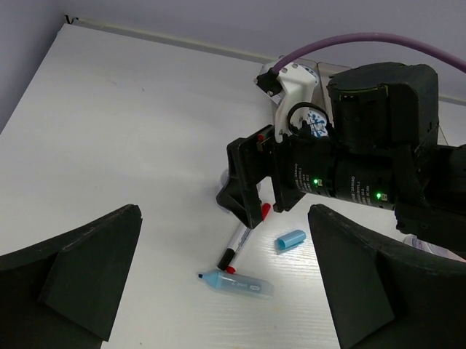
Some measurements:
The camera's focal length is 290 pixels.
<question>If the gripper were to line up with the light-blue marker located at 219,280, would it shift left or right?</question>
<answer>left</answer>
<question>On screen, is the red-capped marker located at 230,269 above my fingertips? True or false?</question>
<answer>False</answer>
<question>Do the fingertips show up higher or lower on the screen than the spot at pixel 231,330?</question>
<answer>Higher</answer>
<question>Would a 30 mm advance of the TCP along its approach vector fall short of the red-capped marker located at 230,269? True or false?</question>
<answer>True</answer>
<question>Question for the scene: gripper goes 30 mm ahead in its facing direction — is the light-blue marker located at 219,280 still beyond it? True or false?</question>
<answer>True</answer>
